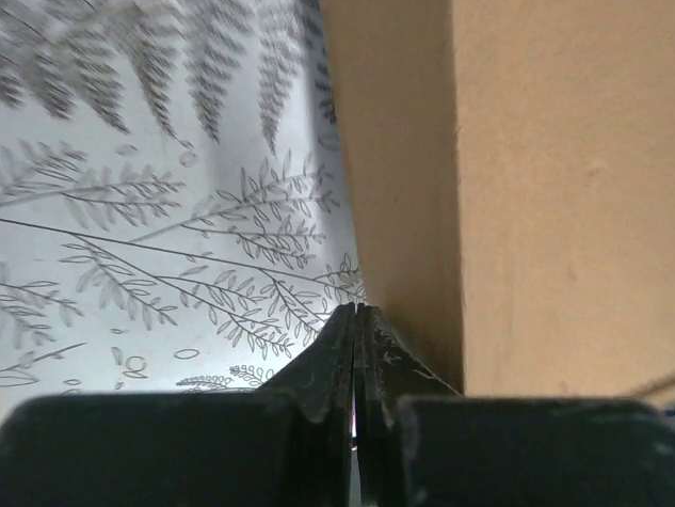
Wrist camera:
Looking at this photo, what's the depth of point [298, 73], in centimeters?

About 14.6 cm

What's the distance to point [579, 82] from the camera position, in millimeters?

About 102 mm

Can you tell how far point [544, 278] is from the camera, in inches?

About 4.3 in

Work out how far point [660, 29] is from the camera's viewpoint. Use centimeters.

About 10.7 cm

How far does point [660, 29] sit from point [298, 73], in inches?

About 3.9 in

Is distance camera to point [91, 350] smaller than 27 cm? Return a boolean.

True

